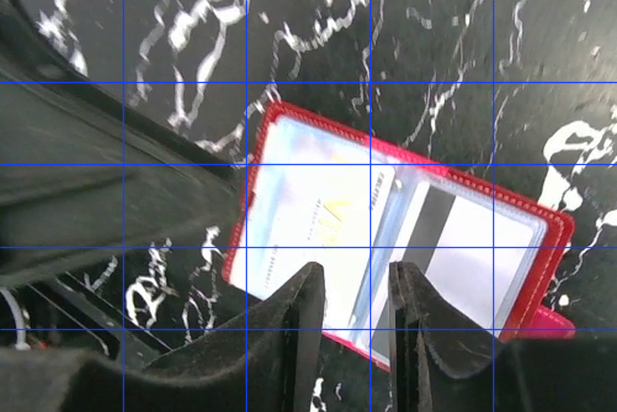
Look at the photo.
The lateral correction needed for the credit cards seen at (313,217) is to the left.
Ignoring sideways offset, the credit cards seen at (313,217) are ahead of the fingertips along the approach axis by 0.069 metres.
